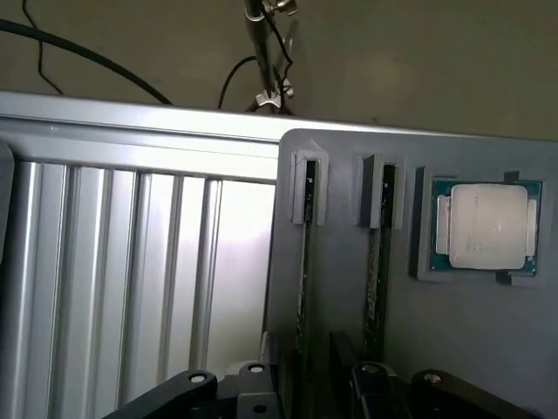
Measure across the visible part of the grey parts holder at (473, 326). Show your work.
True span ≈ 12.8 cm
Opposite edges: (411, 373), (426, 135)
Span in pixels = sqrt((426 - 411)^2 + (373 - 135)^2) = 238 px
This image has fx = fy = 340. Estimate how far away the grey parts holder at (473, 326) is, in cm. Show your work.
Depth = focal length * true span / span in pixels = 340 * 12.8 / 238 = 18.3 cm
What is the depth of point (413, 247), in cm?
18.0
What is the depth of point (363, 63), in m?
1.033
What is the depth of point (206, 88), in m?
1.043
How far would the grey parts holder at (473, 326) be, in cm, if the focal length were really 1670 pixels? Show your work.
Depth = focal length * true span / span in pixels = 1670 * 12.8 / 238 = 89.8 cm
